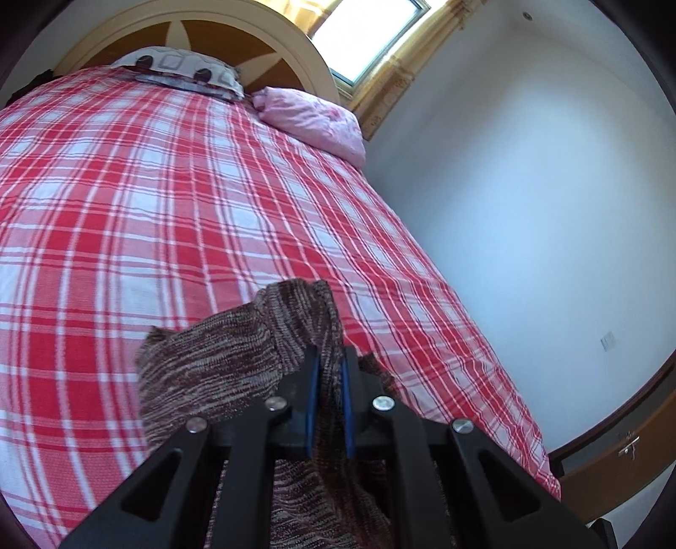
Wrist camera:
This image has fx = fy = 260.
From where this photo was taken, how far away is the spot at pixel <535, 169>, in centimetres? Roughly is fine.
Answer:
Looks like 114 centimetres.
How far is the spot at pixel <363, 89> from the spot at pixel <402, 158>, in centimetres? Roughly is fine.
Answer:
They're about 77 centimetres apart.
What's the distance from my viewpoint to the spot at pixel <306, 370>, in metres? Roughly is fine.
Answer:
Maybe 0.10 metres.
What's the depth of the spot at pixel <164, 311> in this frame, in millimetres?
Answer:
208 millimetres from the camera.
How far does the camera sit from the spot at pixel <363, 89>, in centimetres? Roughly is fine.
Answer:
I'd say 126 centimetres.
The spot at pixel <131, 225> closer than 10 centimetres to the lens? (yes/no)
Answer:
no
